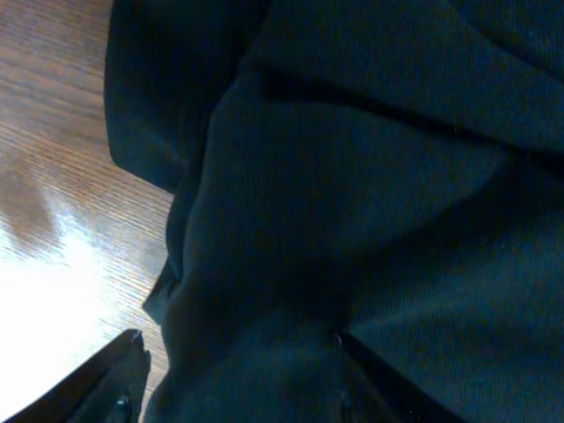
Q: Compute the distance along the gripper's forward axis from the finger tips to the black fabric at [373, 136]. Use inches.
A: 2.3 inches
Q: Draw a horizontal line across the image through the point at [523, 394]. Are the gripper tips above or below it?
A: above
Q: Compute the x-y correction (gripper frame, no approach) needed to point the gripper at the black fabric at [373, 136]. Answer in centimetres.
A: right by 4.7 centimetres, up by 4.0 centimetres
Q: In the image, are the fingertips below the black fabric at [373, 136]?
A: yes
